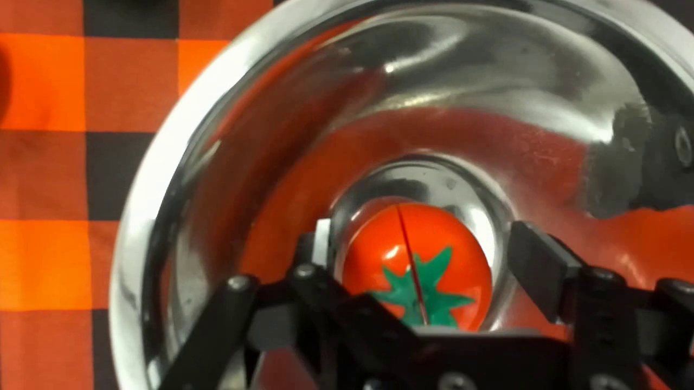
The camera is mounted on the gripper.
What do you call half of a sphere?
A hemisphere
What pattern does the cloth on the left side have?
It has a checked pattern of orange, red and black squares.
In this picture, how far from the camera is the surface at <669, 97>?
approx. 0.115 m
Distance from camera: which is greater, the surface at <201, 233> or the surface at <86, 179>?
the surface at <86, 179>
Determine whether the tomato located at <417, 266> is located at a distance greater than 0.23 m from the camera.
no
What's the camera's distance to the surface at <183, 247>?
approx. 0.124 m
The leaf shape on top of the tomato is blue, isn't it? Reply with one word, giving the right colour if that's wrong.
Green
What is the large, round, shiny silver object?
It is a metal bowl.
